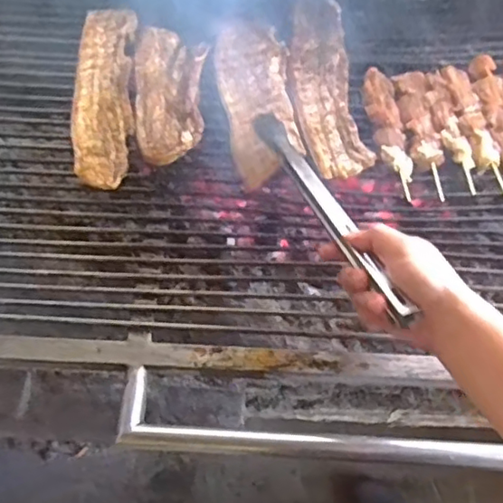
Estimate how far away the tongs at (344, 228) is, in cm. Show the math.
Opposite edges: (258, 116), (409, 322)
True span ≈ 25.9 cm
Apparent span = sqrt((409 - 258)^2 + (322 - 116)^2) = 255 px
Focal length ≈ 590 px
Distance = focal length * true span / apparent span = 590 * 25.9 / 255 = 59.9 cm
